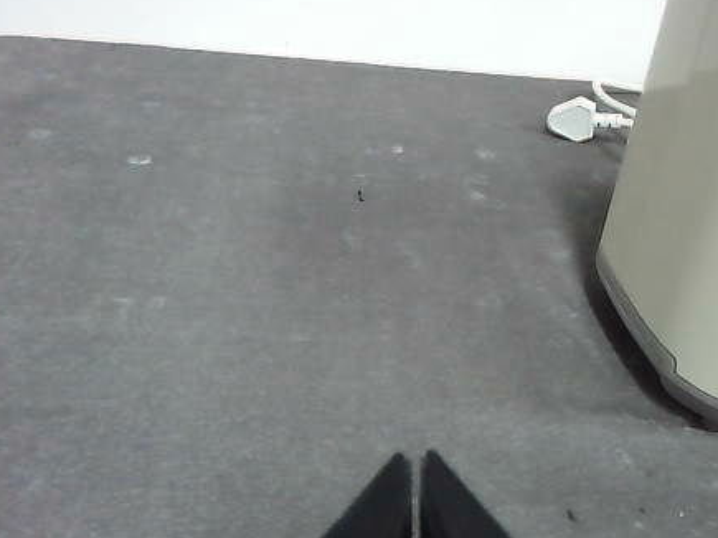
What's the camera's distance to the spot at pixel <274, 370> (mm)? Around 332 mm.
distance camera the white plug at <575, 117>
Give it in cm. Looks like 59.3 cm.
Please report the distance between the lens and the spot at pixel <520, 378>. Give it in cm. The depth is 33.5 cm.
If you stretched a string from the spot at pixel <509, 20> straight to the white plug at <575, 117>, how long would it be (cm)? 16.7 cm or so.
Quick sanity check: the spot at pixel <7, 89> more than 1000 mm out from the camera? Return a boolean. false
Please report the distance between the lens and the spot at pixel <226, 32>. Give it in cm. The spot at pixel <226, 32> sits about 71.3 cm away.
